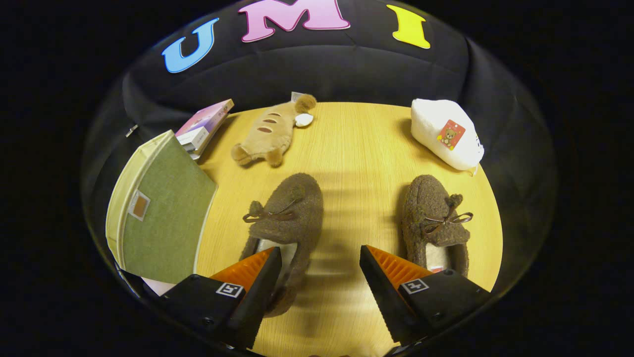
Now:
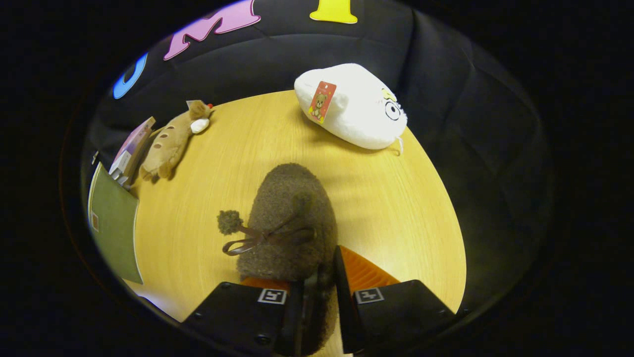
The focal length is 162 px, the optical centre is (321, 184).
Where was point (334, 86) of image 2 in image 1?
[462, 128]
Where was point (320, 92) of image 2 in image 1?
[449, 128]
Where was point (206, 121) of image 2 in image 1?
[311, 116]
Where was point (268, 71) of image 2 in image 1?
[359, 82]
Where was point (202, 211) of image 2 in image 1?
[335, 202]
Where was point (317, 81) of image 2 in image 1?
[437, 114]
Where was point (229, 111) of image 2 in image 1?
[326, 112]
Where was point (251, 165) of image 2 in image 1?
[378, 168]
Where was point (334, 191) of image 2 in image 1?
hidden
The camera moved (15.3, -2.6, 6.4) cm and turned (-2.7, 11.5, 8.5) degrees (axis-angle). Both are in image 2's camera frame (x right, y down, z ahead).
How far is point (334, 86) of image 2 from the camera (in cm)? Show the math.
In image 1: (462, 128)
Lens distortion: too large to triangulate
Depth ≈ 14.3 cm
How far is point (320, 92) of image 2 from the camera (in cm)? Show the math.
In image 1: (449, 128)
Lens distortion: too large to triangulate
Depth ≈ 16.1 cm
